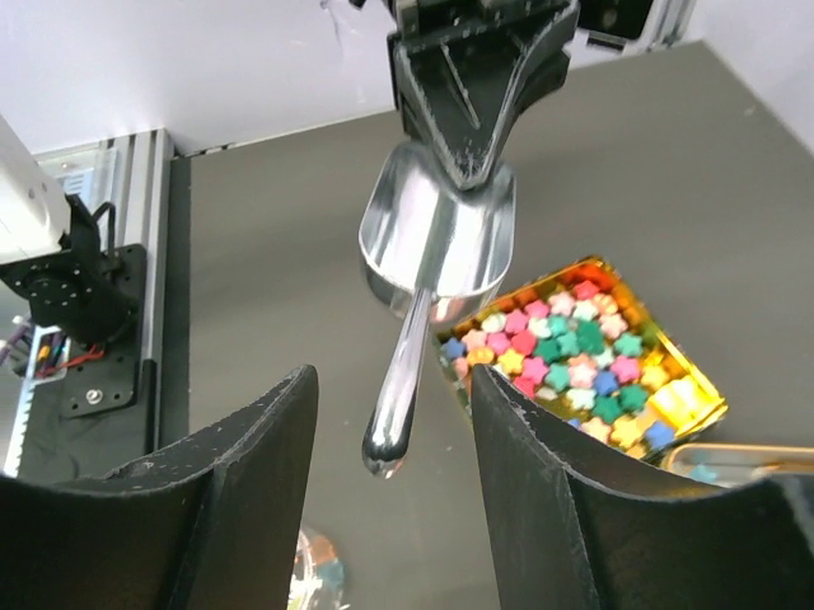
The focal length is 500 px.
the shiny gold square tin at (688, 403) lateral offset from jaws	right by 23.3 centimeters
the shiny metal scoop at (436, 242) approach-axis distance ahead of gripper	7.3 centimeters
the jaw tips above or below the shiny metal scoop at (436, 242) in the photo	below
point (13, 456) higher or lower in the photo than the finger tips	lower
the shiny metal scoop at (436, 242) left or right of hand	right
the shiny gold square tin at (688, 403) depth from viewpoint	40.2 centimeters
